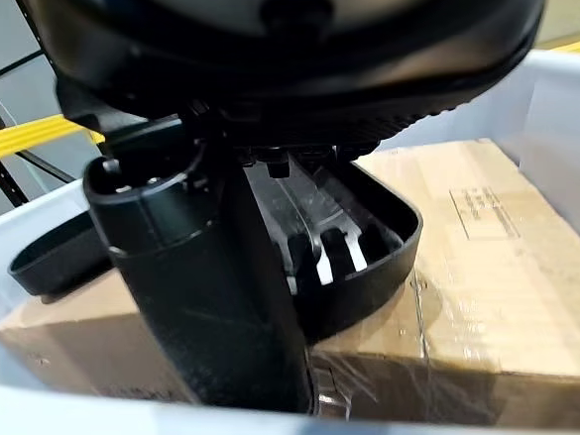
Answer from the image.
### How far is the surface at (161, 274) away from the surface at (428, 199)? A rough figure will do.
9 inches

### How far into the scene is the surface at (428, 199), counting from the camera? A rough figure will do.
10 inches

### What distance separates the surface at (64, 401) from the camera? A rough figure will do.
4 inches

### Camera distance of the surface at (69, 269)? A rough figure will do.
11 inches

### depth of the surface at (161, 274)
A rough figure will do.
2 inches

